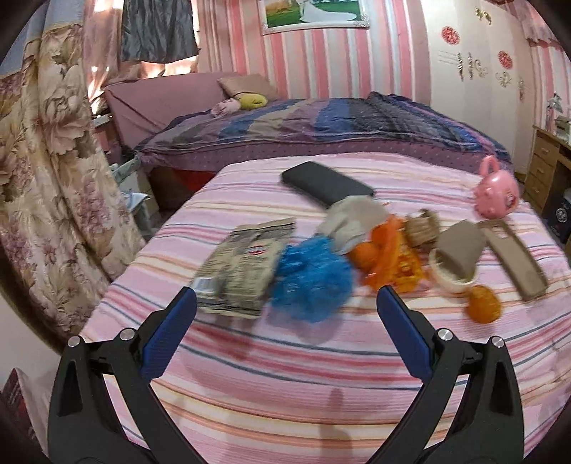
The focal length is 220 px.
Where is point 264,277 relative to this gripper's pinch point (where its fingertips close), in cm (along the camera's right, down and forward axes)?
(-1.7, 0.6, 4.5)

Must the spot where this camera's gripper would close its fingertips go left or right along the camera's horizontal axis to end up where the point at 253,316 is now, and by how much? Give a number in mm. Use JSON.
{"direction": "left", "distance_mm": 23}

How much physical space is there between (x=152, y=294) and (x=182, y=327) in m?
0.16

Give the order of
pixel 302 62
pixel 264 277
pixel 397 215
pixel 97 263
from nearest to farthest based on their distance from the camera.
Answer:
pixel 264 277 < pixel 397 215 < pixel 97 263 < pixel 302 62

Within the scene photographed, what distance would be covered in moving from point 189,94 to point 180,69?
1.085ft

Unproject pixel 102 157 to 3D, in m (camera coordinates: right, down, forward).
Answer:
(-0.375, -0.142, 0.319)

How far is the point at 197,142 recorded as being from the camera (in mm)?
1006

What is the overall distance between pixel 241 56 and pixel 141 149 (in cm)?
219.0

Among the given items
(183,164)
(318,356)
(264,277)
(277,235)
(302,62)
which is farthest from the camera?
(302,62)

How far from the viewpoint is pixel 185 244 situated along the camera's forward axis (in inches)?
10.67

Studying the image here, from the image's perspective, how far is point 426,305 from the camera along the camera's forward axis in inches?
6.48

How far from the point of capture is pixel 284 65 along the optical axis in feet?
7.42

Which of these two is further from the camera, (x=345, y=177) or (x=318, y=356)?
(x=345, y=177)

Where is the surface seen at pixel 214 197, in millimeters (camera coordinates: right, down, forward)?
(-123, -51, 368)

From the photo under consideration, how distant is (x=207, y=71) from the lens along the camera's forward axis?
195.4 cm

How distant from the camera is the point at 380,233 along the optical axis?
0.699 feet

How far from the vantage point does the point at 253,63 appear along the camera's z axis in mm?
2318

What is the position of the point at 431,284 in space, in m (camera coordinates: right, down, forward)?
(0.144, 0.057, 0.178)

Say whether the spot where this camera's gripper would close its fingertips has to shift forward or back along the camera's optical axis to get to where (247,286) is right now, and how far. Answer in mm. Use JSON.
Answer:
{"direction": "forward", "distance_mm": 41}

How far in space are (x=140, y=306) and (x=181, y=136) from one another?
1.16m

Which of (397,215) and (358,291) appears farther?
(397,215)

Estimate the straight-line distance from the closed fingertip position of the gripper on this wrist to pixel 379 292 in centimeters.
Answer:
5.6

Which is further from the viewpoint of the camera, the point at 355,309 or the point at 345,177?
the point at 345,177

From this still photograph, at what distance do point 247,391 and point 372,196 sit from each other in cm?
29.6

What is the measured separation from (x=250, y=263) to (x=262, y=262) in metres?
0.01

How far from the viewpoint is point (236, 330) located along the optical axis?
17.2cm

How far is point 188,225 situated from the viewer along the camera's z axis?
1.012ft
